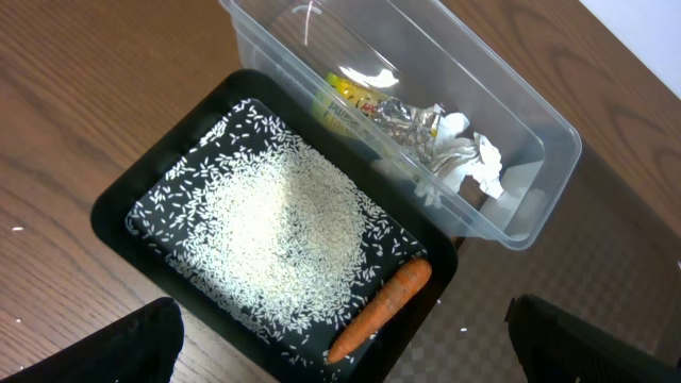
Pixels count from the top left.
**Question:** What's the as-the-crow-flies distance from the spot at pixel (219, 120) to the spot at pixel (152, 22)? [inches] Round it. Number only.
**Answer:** 4

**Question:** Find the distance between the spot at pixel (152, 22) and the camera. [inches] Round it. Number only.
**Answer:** 13

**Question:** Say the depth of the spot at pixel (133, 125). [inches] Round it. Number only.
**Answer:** 12

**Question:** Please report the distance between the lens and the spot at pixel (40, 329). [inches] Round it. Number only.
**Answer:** 11

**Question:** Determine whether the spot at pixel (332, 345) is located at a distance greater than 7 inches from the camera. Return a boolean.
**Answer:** true

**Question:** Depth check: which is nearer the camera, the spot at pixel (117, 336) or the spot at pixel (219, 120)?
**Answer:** spot at pixel (117, 336)

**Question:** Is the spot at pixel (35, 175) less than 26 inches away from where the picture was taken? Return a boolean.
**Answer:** true

